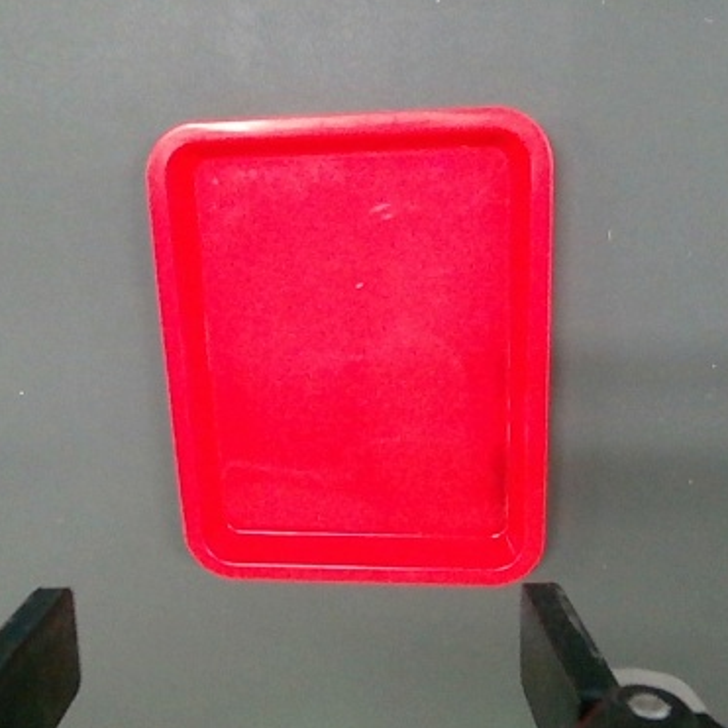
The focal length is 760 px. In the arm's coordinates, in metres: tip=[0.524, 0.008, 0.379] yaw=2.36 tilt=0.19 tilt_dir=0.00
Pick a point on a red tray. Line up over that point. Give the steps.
Red tray: at (354, 261)
Going straight down, the gripper lands at: (407, 317)
Gap right in the picture ≈ -0.037 m
Gap up in the picture ≈ 0.040 m
Picture right, in the arm's axes = (cos(yaw), sin(yaw)) = (cos(2.36), sin(2.36)) = (-0.710, 0.704)
Picture up, in the arm's axes = (-sin(yaw), cos(yaw)) = (-0.704, -0.710)
Move = gap right · picture right + gap up · picture up = -0.037 · (-0.710, 0.704) + 0.040 · (-0.704, -0.710) = (-0.002, -0.054) m
Goal = tip + move = (0.524, 0.008) + (-0.002, -0.054) = (0.522, -0.046) m
Length of the move = √((-0.002)² + (-0.054)²) = 0.054 m
Already lined up (within 0.02 m)? 0.054 ≥ 0.02, so no
